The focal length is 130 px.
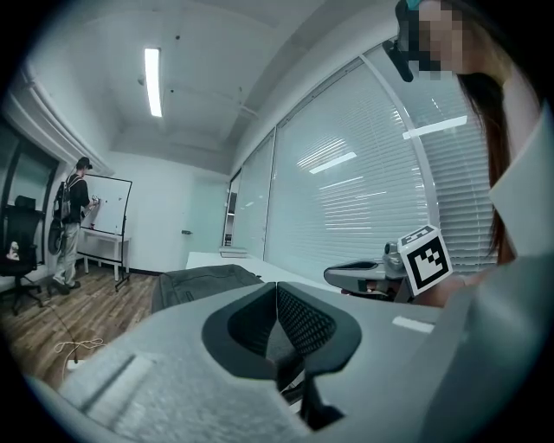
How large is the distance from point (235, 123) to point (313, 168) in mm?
2851

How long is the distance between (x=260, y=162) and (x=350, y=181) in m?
1.31

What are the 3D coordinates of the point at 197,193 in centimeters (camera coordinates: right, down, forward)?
(-180.9, -60.5, 270.9)

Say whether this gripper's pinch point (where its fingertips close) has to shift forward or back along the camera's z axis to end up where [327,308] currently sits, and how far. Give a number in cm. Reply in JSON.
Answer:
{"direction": "back", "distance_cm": 4.6}

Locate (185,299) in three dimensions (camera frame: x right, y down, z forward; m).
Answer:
(-0.235, 0.209, 0.266)

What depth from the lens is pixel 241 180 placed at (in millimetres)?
2263

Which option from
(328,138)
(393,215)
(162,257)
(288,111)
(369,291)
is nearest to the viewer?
(369,291)

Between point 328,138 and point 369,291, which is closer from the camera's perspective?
point 369,291

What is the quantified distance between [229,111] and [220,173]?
147.0 centimetres

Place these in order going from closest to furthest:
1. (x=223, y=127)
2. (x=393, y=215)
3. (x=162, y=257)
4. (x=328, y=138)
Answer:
(x=393, y=215) → (x=328, y=138) → (x=162, y=257) → (x=223, y=127)

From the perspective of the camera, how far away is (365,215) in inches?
19.97

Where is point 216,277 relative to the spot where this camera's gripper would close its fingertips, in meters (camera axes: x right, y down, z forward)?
(-0.211, 0.144, 0.290)

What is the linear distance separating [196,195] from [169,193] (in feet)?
2.06

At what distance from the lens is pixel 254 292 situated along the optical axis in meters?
0.09

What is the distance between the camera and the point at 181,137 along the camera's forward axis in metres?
2.52

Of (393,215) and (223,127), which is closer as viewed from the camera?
(393,215)

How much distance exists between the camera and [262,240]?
47.53 inches

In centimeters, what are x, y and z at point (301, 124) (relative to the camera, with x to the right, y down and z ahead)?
(22.1, -83.9, 98.3)

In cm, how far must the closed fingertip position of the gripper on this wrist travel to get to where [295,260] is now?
76.3

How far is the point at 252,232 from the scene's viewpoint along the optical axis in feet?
4.78

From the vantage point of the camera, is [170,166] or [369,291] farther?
[170,166]

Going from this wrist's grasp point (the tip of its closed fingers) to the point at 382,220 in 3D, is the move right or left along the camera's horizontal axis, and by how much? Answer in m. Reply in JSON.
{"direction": "right", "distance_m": 0.420}

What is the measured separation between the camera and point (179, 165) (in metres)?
2.51

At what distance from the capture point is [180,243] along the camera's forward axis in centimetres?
241.4

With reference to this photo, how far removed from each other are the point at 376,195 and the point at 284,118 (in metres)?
1.32

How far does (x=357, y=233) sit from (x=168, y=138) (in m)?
4.10

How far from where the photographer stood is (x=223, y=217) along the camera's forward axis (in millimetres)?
2982
